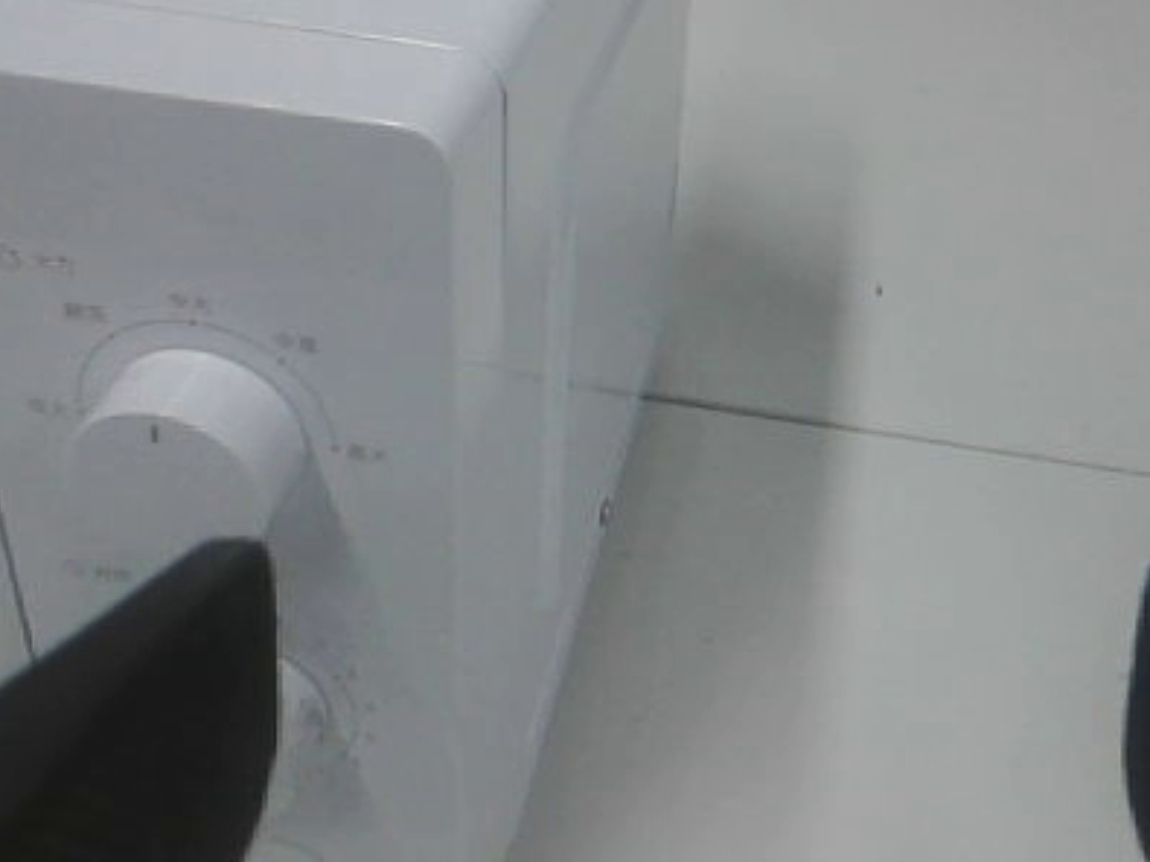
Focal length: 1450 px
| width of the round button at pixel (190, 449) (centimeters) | 3.5 |
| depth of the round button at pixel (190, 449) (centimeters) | 24.4 |
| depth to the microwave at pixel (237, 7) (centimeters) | 25.0 |
